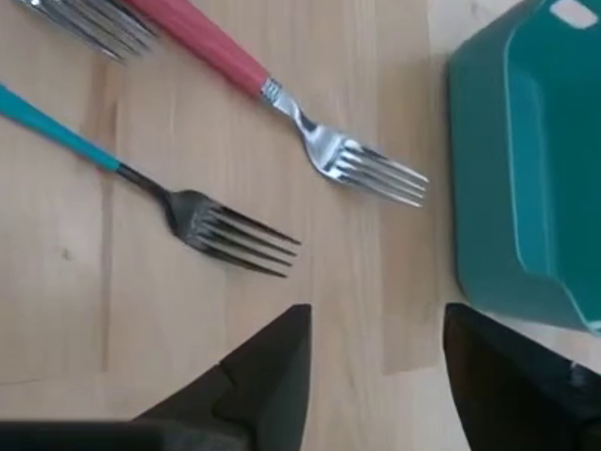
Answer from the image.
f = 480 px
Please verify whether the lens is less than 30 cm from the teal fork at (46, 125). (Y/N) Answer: Y.
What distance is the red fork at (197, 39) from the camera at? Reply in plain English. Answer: Approximately 20.4 cm.
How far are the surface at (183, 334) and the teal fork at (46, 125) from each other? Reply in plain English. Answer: Estimated: 8.9 cm.
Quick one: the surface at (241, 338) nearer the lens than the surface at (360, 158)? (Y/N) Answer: Y.
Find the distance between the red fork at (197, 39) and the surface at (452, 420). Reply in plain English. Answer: Straight line: 24.1 cm.
